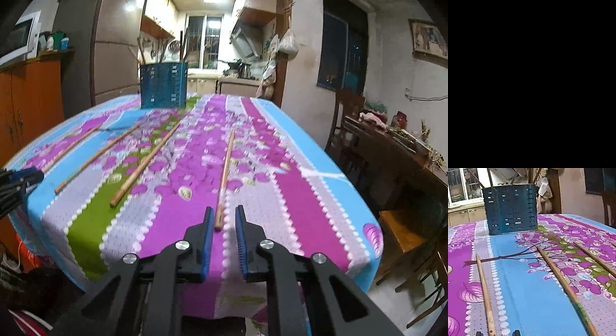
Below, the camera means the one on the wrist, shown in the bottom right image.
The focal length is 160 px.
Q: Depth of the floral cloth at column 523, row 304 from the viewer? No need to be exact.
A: about 0.17 meters
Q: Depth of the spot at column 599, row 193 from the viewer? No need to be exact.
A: about 1.88 meters
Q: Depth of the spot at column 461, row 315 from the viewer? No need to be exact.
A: about 0.15 meters
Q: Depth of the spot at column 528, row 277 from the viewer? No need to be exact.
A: about 0.22 meters
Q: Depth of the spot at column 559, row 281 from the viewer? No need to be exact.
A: about 0.21 meters
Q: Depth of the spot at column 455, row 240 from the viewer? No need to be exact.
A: about 0.46 meters
